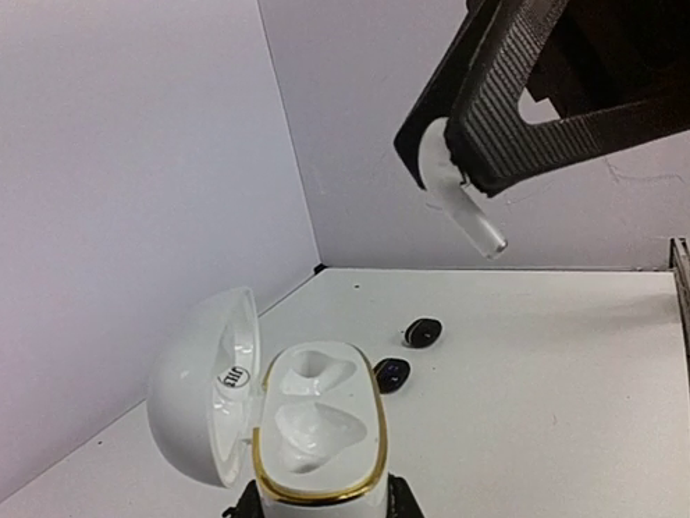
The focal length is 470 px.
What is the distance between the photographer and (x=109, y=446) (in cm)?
55.4

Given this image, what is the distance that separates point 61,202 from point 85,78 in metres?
0.186

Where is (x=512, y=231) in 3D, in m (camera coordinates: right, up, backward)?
(0.309, 0.049, -0.835)

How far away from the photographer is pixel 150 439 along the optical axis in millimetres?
560

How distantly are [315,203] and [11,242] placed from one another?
0.639 meters

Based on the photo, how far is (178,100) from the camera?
0.731m

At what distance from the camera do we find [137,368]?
2.218 feet

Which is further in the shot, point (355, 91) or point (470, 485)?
point (355, 91)

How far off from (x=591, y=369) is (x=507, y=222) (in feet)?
1.278

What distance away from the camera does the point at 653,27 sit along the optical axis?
3.61 inches

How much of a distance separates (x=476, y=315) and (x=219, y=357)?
65.7cm

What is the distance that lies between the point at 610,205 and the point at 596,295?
18.1cm

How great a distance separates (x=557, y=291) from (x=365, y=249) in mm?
432

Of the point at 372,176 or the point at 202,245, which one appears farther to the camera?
the point at 372,176

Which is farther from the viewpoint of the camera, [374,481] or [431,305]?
[431,305]

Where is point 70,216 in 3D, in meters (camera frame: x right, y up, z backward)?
(-0.380, 0.059, -0.579)

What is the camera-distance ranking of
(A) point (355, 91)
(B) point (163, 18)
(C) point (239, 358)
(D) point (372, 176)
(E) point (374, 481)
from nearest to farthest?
(E) point (374, 481) < (C) point (239, 358) < (B) point (163, 18) < (A) point (355, 91) < (D) point (372, 176)

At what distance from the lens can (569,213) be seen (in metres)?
0.770

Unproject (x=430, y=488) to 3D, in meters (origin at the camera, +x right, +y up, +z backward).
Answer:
(0.081, -0.213, -0.402)

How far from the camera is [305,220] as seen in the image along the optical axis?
103.0cm

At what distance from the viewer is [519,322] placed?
64.3 cm

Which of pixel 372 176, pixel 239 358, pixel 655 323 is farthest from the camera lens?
pixel 372 176

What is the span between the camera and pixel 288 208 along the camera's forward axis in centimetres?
97.8
